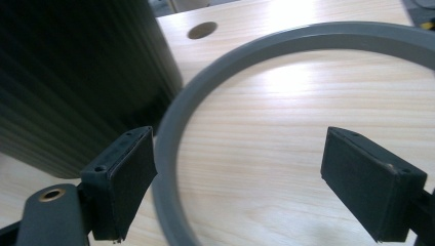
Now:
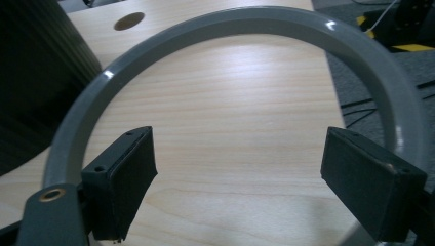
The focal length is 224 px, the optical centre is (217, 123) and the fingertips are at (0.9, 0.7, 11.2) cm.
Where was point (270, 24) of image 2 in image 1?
[364, 40]
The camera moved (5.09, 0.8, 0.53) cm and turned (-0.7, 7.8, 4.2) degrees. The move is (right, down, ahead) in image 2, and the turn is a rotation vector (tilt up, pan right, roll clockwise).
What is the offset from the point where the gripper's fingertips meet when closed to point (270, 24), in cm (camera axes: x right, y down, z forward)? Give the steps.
In image 1: (364, 40)
Lens distortion: small
Without the rotation = (364, 40) rotated by (0.7, -7.8, -4.2) degrees = (318, 34)
Shift in x = 318 - 270 = 48 px
Pixels from centre = 318 - 217 = 101 px
Depth = (focal length · move right - pixels from centre · move ahead) / shift = (224 · 5.09 - 101 · 0.53) / 48 = (1140.16 - 53.53) / 48 = 1086.63 / 48 = 22.6 cm
Right of the camera = (x - centre x) · depth / focal length = (270 - 217) · 22.6 / 224 = 5.3 cm
Down from the camera = (y - centre y) · depth / focal length = (24 - 123) · 22.6 / 224 = -10.0 cm
Offset = (right, down, depth) - fingertips = (5.3, -10.0, 22.6) - (0.9, 0.7, 11.2) = (4.4, -10.7, 11.4) cm
Between the fingers? no
